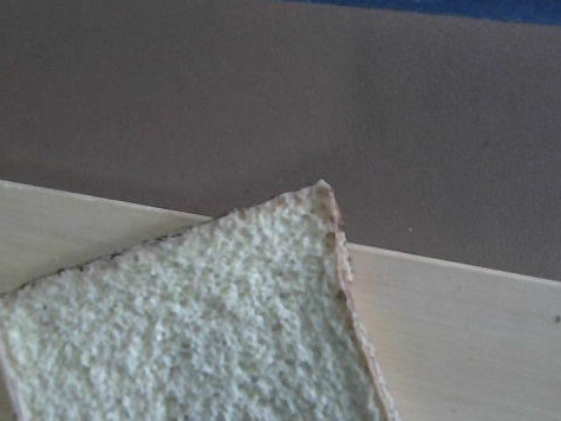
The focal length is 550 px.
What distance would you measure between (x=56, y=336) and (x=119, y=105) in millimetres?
82

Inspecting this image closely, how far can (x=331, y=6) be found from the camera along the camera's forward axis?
0.185 meters

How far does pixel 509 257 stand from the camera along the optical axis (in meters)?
0.163

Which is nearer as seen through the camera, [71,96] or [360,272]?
[360,272]

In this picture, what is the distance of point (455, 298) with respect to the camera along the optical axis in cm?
15.7

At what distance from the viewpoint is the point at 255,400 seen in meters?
0.151

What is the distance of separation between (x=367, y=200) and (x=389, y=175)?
10 mm

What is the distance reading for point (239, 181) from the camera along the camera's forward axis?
18.4 centimetres

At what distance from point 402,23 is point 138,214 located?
4.22 inches

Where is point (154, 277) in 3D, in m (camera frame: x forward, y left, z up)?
(0.159, 0.036, -0.019)

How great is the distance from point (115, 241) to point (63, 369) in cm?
4.3

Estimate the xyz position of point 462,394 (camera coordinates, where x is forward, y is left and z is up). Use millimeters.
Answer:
(152, -52, -52)

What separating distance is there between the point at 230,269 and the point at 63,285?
0.051 meters

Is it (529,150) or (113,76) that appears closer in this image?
(529,150)

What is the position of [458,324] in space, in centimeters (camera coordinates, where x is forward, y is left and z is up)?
(15.5, -5.2, -3.3)

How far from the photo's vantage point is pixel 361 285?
163 mm

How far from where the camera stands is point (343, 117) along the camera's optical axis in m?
0.180

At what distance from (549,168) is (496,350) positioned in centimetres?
5.8

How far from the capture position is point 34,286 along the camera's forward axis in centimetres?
16.6

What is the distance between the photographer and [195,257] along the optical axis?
157mm

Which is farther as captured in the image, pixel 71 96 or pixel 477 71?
pixel 71 96
